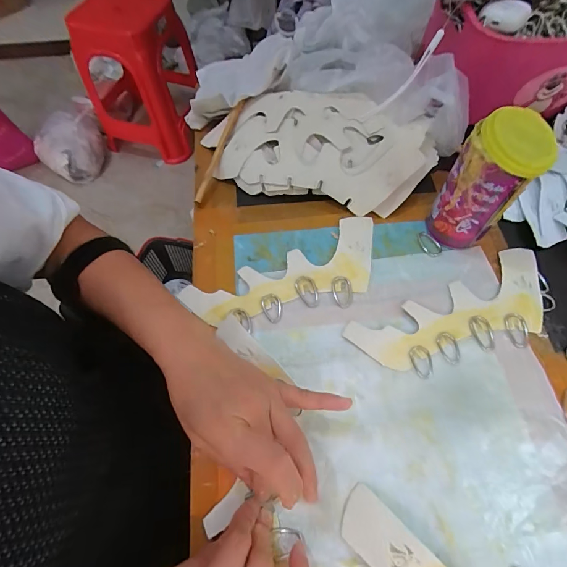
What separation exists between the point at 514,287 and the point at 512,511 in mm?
206

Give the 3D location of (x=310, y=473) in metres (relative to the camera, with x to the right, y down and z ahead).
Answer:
(0.019, 0.130, 0.237)

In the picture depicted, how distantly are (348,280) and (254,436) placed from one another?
197 mm

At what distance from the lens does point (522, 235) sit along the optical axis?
0.403 meters

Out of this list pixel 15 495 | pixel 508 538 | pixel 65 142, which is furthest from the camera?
pixel 65 142

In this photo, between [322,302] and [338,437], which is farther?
[322,302]

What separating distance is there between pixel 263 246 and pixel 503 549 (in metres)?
0.331

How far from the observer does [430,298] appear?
35.6 centimetres

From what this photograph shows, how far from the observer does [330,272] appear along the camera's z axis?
0.372 metres

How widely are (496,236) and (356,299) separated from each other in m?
0.192

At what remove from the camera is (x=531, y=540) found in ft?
0.852

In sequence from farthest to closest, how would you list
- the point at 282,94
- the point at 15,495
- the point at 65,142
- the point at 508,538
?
1. the point at 65,142
2. the point at 282,94
3. the point at 508,538
4. the point at 15,495

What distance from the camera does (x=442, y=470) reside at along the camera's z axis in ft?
0.917

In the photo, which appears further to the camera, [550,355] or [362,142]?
[362,142]

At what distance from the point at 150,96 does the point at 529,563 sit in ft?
5.149

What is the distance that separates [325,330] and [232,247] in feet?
0.467

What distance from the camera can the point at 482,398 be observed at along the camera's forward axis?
308 millimetres

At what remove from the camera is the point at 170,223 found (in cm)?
136.7

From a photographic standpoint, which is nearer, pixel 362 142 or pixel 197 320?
pixel 197 320

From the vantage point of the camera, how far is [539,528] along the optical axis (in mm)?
263

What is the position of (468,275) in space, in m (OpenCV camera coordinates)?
(0.198, -0.008, 0.371)

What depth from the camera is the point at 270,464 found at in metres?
0.210

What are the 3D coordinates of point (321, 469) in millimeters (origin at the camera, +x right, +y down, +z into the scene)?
(31, 151, 282)
